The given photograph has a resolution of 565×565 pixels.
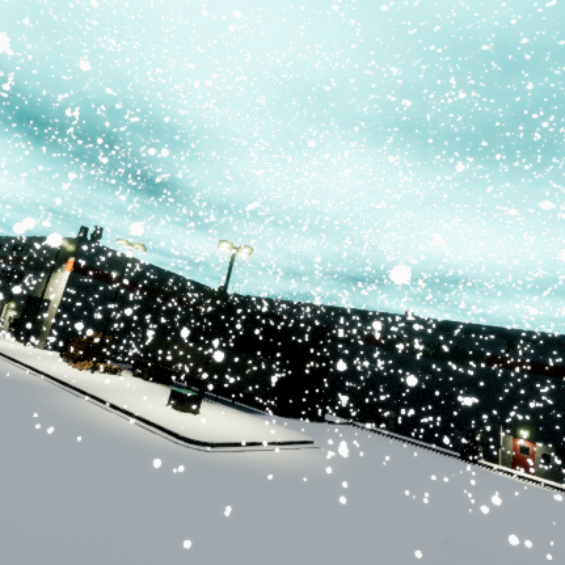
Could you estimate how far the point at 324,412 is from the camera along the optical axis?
38.5m

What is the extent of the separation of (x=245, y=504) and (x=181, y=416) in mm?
10485

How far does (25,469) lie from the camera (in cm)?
1100

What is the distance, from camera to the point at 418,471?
26.3m

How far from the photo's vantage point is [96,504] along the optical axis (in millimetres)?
10249

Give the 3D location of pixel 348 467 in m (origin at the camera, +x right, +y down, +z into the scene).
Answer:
(3.05, 8.91, 22.20)

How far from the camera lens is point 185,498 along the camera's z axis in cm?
1215

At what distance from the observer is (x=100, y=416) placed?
62.6 ft

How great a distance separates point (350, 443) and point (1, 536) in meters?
25.0

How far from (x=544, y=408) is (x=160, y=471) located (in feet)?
109

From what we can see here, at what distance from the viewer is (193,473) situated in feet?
47.6

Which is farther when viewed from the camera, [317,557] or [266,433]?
[266,433]

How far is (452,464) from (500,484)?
378 centimetres

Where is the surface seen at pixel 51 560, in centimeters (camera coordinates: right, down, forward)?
(-406, 479, 759)

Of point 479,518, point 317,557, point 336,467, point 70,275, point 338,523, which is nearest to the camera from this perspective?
point 317,557

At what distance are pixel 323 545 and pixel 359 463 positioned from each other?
13.1m

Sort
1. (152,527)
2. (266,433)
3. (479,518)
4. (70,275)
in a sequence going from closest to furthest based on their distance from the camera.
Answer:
1. (152,527)
2. (479,518)
3. (266,433)
4. (70,275)

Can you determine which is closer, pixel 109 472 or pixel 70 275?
pixel 109 472

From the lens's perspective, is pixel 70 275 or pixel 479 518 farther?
pixel 70 275

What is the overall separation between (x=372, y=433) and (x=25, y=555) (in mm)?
35484

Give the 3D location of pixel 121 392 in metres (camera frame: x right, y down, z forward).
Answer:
(-9.70, 6.47, 25.14)

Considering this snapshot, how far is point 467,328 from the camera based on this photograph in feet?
132

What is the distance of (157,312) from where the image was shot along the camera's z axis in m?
48.1
